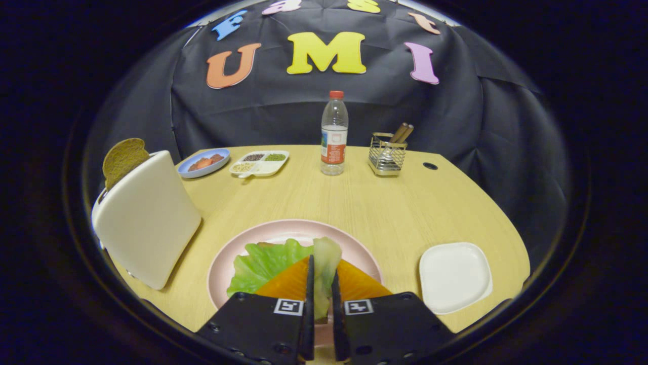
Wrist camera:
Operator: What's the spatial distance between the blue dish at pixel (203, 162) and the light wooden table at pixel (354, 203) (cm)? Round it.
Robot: 50
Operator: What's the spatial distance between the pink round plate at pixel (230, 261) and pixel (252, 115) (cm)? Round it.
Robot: 72
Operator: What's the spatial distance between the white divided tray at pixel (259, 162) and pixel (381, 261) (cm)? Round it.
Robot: 41
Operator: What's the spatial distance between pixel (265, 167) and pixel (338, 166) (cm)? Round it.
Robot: 20
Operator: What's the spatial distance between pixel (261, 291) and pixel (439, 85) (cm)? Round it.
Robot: 101
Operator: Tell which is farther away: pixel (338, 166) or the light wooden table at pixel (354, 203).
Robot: pixel (338, 166)
